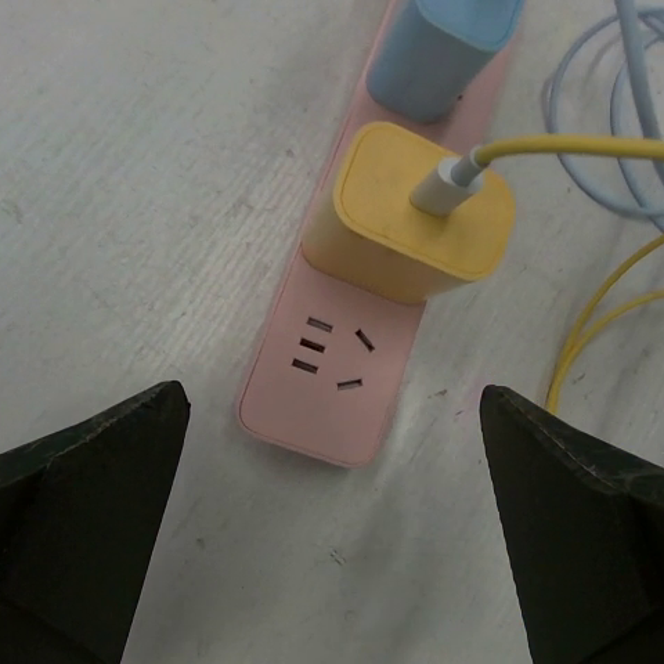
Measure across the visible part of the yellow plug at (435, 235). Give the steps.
Physical size ≈ 4.3 cm
Edges: (328, 183), (497, 265)
Size in pixels = √((497 - 328)² + (265 - 183)²) = 188 px
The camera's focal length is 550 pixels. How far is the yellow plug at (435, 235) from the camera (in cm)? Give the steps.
Distance from the camera = focal length × physical size / size in pixels = 550 × 4.3 / 188 = 12.6 cm
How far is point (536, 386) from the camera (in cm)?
20.3
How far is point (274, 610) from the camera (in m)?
0.175
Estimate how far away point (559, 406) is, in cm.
20.5
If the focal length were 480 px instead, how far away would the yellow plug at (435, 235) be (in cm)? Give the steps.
Distance from the camera = focal length × physical size / size in pixels = 480 × 4.3 / 188 = 11.0 cm
